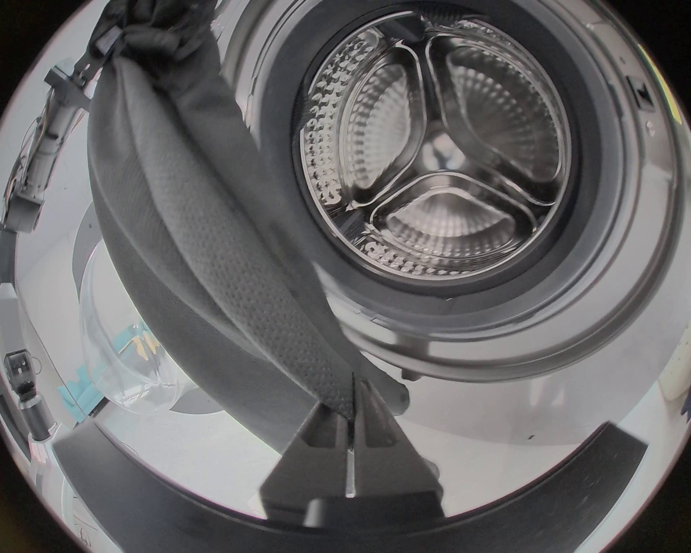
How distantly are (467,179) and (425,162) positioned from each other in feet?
0.291

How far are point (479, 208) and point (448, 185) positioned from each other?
0.080 metres

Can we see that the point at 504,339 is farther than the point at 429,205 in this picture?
No

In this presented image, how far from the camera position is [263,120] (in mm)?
151

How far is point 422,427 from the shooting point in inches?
12.48

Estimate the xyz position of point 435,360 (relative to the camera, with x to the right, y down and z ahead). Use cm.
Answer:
(10.3, 9.7, 19.1)

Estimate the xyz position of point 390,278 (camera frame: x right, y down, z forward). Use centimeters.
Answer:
(6.0, 0.3, 24.9)

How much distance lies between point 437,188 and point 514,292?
1.001 feet

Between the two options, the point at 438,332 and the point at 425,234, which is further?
the point at 425,234

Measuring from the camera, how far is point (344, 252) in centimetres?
26.4

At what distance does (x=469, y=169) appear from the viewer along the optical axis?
11.23 inches

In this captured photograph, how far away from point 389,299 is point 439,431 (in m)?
0.336

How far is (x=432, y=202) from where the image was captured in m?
0.372

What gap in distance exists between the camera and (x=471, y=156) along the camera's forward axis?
0.269 metres

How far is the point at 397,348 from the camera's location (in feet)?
0.725

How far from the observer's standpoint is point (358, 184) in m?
0.459

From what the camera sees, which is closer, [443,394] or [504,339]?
[504,339]

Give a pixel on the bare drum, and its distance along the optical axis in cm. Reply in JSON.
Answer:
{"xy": [439, 144], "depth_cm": 28.6}
